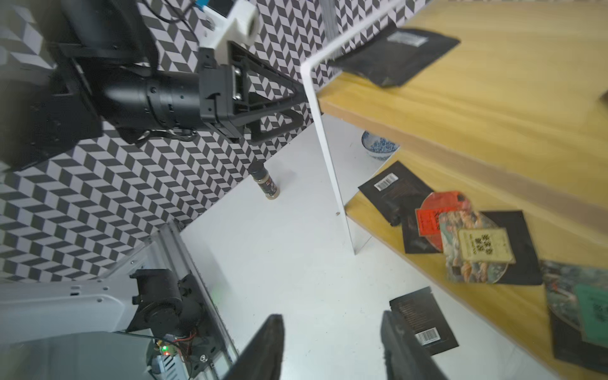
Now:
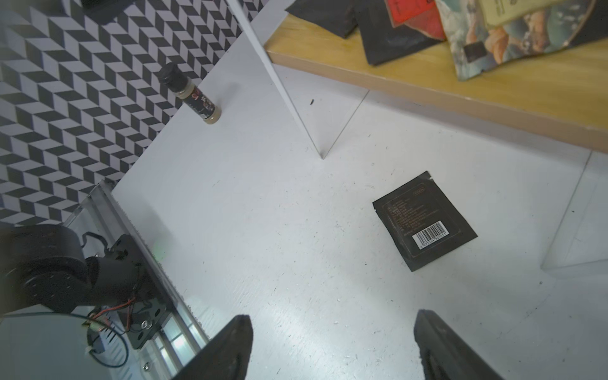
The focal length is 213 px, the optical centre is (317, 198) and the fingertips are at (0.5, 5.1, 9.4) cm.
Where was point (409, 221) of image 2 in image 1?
[414, 322]
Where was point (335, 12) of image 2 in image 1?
[389, 207]
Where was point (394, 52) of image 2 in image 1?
[418, 249]
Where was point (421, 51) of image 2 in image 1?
[431, 254]
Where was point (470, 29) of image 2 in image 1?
[455, 258]
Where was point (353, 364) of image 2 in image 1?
out of view
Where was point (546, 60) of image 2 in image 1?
[487, 285]
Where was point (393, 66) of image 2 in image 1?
[415, 256]
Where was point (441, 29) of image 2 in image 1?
[442, 249]
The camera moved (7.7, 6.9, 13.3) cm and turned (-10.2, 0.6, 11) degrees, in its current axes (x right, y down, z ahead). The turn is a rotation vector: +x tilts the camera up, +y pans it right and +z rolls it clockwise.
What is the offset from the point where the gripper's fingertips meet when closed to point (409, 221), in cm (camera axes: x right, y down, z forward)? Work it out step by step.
In image 1: (414, 322)
Lens distortion: small, but non-square pixels can throw off triangulation
Depth ≈ 25.0 cm
Right of the camera ≈ 10.8 cm
Down from the camera ≈ 2.5 cm
Offset = (right, down, depth) - fingertips = (10.8, 2.5, 25.0) - (0.5, 5.1, 9.4) = (10.3, -2.6, 15.6) cm
Is that point where the fingertips would close? no
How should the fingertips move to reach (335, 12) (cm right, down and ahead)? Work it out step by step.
In image 1: (389, 207)
Lens distortion: small, but non-square pixels can throw off triangulation
Depth ≈ 16.2 cm
Right of the camera ≈ 1.4 cm
Down from the camera ≈ -13.3 cm
Offset = (right, down, depth) - fingertips = (1.4, -13.3, 16.2) - (0.5, 5.1, 9.4) = (0.9, -18.4, 6.8) cm
Is that point where the fingertips would close? no
